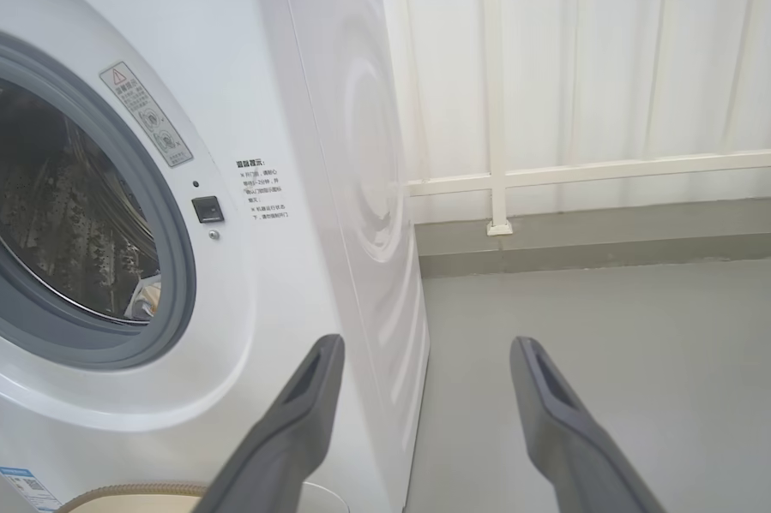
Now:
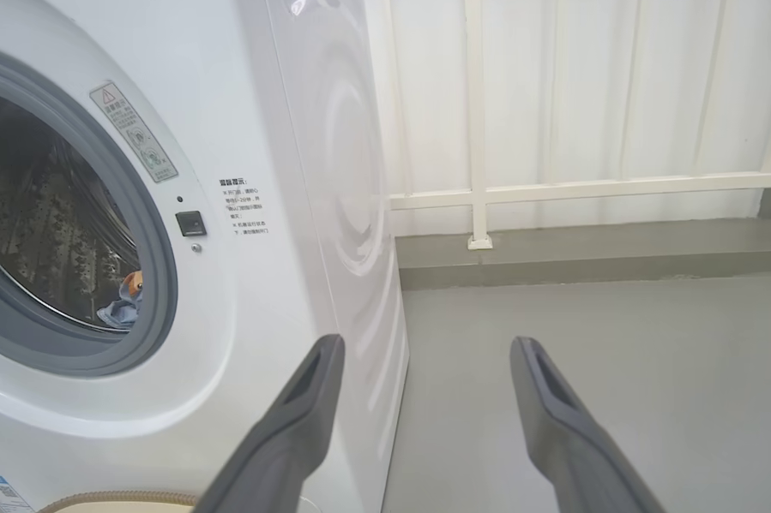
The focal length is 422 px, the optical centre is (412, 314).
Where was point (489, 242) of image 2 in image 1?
[509, 228]
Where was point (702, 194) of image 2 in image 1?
[732, 173]
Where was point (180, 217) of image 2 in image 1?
[196, 202]
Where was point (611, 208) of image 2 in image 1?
[635, 190]
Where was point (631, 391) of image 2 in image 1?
[661, 379]
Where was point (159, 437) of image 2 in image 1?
[182, 429]
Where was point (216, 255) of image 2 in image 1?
[235, 241]
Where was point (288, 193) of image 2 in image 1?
[308, 175]
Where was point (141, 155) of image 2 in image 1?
[154, 138]
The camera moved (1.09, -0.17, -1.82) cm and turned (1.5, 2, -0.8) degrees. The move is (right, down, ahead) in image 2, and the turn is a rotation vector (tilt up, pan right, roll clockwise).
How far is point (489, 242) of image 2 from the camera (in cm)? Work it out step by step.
Same point in image 1: (509, 228)
Lens distortion: small
With the camera's turn undone = (509, 228) rotated by (-1.5, -2, 0.8) degrees = (494, 241)
Shift in x = 494 - 489 = 5 px, too small to triangulate
Depth by eye: about 126.7 cm
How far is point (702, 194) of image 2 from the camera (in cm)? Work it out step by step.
Same point in image 1: (732, 173)
Lens distortion: too large to triangulate
Depth by eye: about 124.2 cm
